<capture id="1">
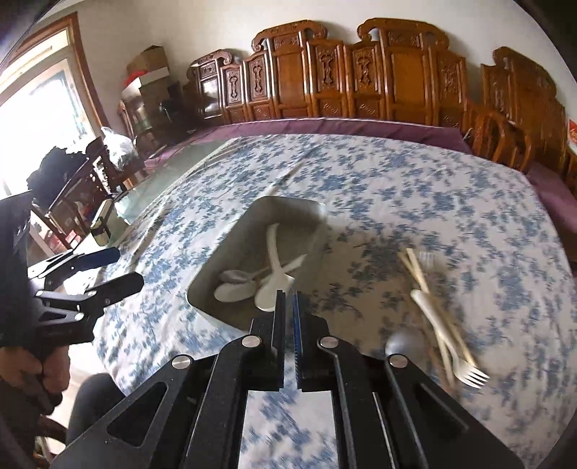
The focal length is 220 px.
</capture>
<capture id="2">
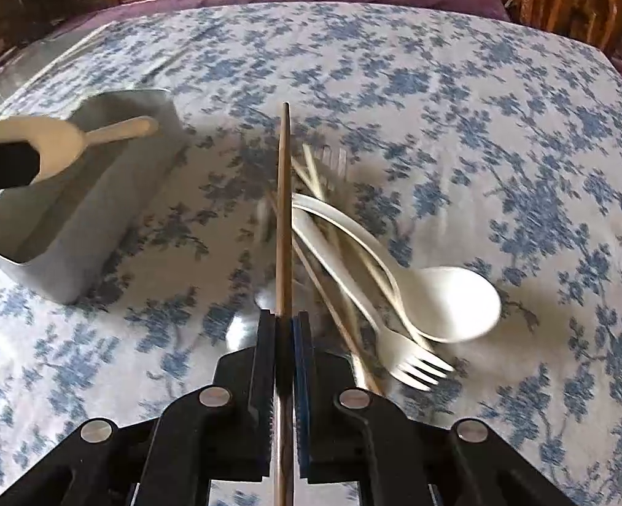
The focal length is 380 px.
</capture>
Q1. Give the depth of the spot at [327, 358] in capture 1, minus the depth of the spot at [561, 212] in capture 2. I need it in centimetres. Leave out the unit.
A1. -18.7

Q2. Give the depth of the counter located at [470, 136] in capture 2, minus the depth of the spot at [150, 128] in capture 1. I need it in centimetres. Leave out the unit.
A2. -108.1

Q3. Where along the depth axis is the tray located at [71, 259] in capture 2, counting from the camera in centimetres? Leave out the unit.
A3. 22.7

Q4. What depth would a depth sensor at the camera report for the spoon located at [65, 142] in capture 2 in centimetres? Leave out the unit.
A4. 13.8

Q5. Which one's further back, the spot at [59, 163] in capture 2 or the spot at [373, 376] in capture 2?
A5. spot at [373, 376] in capture 2

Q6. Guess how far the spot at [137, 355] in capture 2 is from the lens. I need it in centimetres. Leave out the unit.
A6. 22.0

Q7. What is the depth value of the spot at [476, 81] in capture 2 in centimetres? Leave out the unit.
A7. 37.8

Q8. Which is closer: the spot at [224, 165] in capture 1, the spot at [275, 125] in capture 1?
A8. spot at [224, 165] in capture 1

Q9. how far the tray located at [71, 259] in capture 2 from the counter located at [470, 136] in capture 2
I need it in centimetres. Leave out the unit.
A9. 34.9

